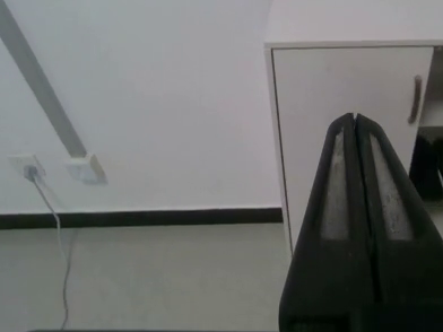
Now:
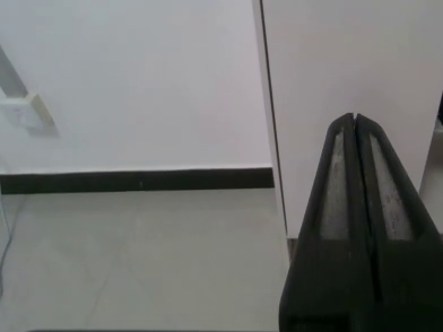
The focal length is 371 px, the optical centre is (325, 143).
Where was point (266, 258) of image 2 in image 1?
[276, 283]
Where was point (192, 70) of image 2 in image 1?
[218, 137]
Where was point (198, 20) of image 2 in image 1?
[224, 104]
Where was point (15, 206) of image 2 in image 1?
[69, 237]
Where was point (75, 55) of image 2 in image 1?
[126, 128]
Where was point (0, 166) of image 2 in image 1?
[59, 207]
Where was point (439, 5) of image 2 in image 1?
[401, 130]
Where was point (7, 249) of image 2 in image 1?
[67, 275]
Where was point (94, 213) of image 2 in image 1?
[135, 245]
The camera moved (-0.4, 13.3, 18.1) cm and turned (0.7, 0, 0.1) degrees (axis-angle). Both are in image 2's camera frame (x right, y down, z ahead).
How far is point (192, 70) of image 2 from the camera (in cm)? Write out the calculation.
Match in image 1: (218, 137)
Lens distortion: small
With the camera's turn undone = (218, 137) rotated by (-0.7, 0, -0.1) degrees = (218, 142)
Parallax in y = 142 - 70 = 72 px
Pixels from centre = 142 - 143 = -1 px
Depth = (focal length * move down - pixels from centre * move ahead) / parallax = (371 * 13.3 - (-1) * 18.1) / 72 = (4934.3 - (-18.1)) / 72 = 4952.4 / 72 = 68.8 cm
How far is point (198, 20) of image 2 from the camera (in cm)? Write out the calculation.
Match in image 1: (224, 104)
Lens distortion: small
With the camera's turn undone = (224, 104) rotated by (-0.7, 0, -0.1) degrees = (224, 109)
Parallax in y = 109 - 20 = 89 px
Pixels from centre = 109 - 143 = -34 px
Depth = (focal length * move down - pixels from centre * move ahead) / parallax = (371 * 13.3 - (-34) * 18.1) / 89 = (4934.3 - (-615.4)) / 89 = 5549.7 / 89 = 62.4 cm
